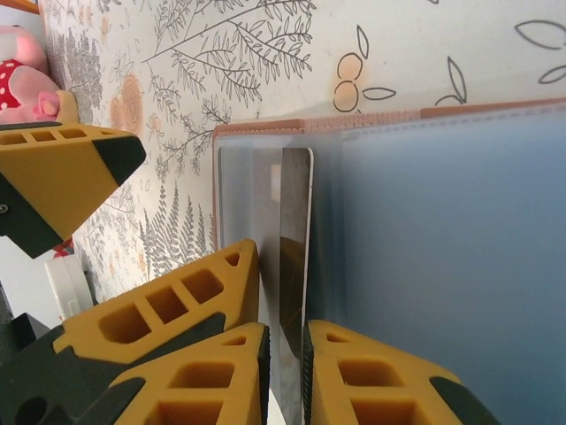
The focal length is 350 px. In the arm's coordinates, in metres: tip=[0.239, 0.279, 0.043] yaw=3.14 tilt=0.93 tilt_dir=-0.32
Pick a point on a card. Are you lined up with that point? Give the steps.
Card: at (296, 222)
Going straight down, the gripper lands at: (347, 311)
Error right in the picture ≈ -0.009 m
Error up in the picture ≈ 0.028 m
Picture right, in the arm's axes = (cos(yaw), sin(yaw)) = (cos(3.14), sin(3.14)) = (-1.000, 0.002)
Picture up, in the arm's axes = (-sin(yaw), cos(yaw)) = (-0.002, -1.000)
Move = error right × picture right + error up × picture up = -0.009 × (-1.000, 0.002) + 0.028 × (-0.002, -1.000) = (0.009, -0.028) m
Target = tip + move = (0.239, 0.279) + (0.009, -0.028) = (0.248, 0.251) m
Length of the move = √(0.009² + (-0.028)²) = 0.029 m
Lined up (within 0.02 m)? 0.029 ≥ 0.02, so no
